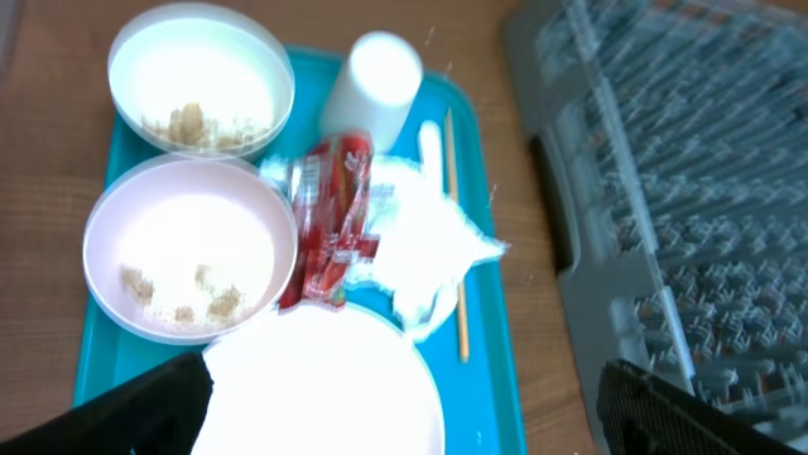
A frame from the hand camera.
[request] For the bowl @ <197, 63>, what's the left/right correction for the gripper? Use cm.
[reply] 15.5 cm left.
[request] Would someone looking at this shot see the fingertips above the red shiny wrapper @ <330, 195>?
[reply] No.
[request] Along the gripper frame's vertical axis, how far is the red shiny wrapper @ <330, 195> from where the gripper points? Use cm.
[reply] 4.2 cm down.
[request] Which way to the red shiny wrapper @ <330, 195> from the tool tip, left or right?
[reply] Left.
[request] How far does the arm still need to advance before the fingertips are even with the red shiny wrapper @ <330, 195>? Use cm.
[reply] Approximately 22.1 cm.
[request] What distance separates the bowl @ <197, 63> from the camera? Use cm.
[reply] Approximately 30.3 cm.
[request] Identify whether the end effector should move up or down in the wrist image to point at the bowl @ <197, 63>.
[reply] Up.
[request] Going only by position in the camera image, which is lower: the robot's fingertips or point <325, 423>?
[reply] Point <325, 423>.
